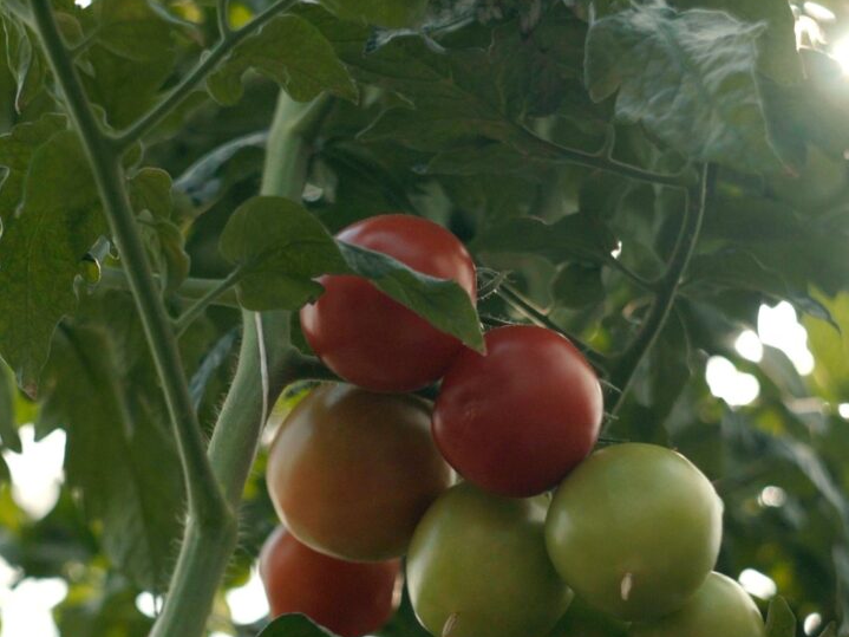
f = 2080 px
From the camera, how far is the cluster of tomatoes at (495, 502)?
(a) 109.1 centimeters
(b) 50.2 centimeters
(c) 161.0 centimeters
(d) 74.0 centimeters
(d)
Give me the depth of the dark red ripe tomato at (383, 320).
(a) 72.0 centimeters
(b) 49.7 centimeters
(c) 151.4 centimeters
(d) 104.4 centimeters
(a)
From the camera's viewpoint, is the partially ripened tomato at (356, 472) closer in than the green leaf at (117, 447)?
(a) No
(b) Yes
(b)
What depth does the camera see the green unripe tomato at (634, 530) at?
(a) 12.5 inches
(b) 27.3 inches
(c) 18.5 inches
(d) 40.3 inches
(b)
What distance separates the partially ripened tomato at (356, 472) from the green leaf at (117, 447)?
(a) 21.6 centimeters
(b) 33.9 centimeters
(a)
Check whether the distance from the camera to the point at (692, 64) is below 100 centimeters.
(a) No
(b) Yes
(b)
